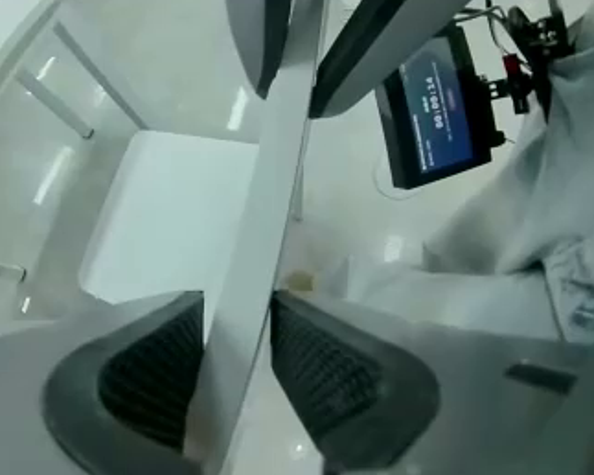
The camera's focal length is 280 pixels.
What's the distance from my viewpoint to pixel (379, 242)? Pixel (379, 242) sits about 38.4 inches away.
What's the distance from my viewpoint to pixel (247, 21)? Pixel (247, 21) sits about 3.4 inches away.
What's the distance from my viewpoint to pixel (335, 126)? Pixel (335, 126) sits about 41.1 inches away.
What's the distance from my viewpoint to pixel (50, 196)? Pixel (50, 196) sits about 38.3 inches away.
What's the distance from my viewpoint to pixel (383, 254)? Pixel (383, 254) sits about 38.1 inches away.
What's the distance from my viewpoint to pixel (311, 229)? Pixel (311, 229) sits about 38.6 inches away.
